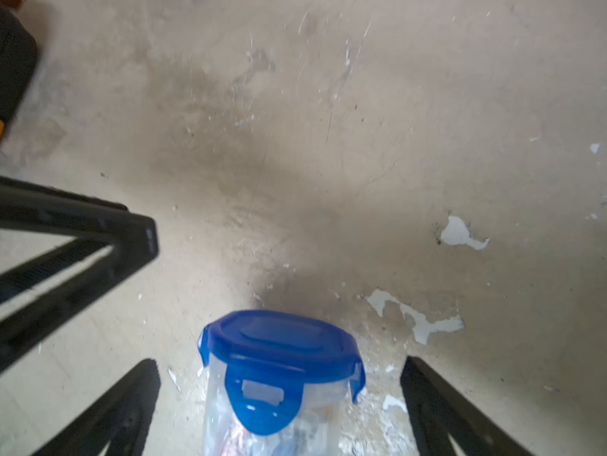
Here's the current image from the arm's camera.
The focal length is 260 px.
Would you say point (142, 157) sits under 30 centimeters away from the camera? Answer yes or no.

yes

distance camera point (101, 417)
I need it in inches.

2.4 inches

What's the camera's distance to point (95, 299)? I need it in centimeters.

7.7 centimeters

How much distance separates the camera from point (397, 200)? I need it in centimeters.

20.8 centimeters

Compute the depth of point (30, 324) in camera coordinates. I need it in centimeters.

6.3 centimeters

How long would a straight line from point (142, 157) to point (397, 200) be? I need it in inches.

9.3 inches

